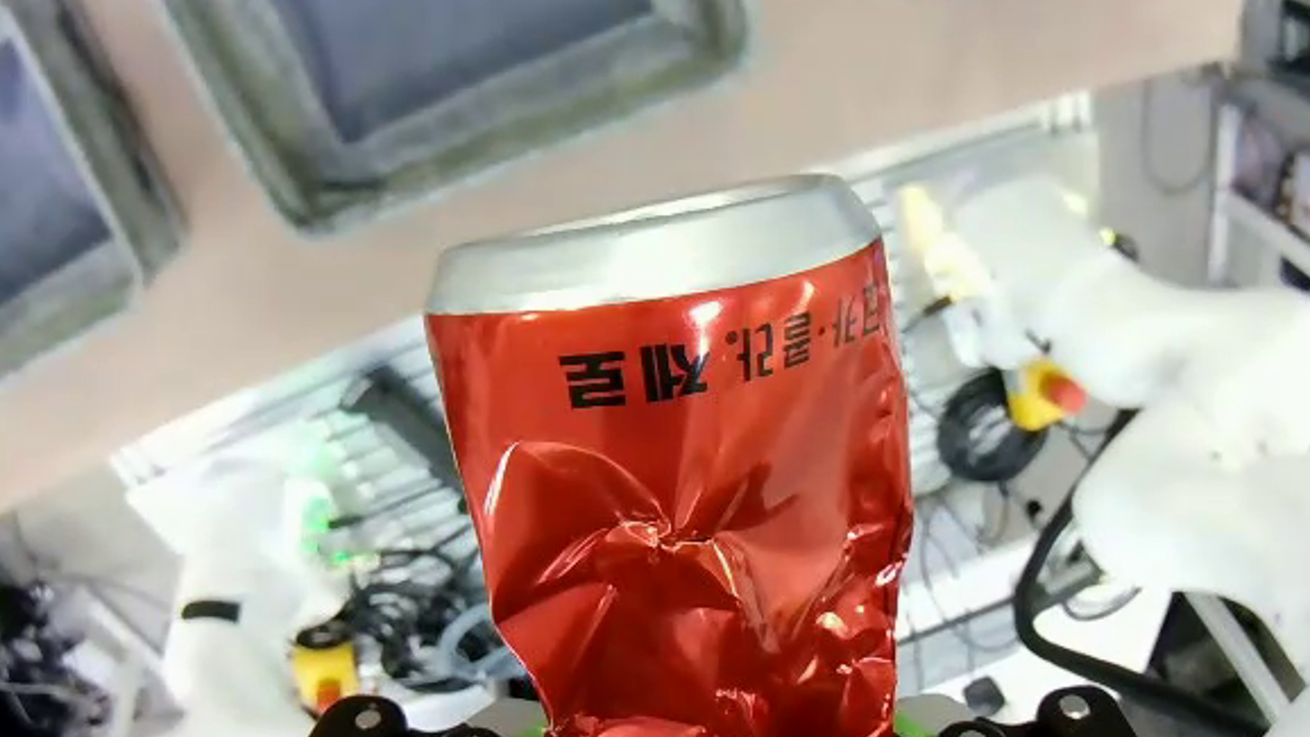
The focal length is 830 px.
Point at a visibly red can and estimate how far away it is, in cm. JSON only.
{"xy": [671, 377], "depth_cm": 8.6}
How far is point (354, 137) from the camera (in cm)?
46.9
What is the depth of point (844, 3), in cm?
48.0
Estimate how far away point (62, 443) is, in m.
0.553
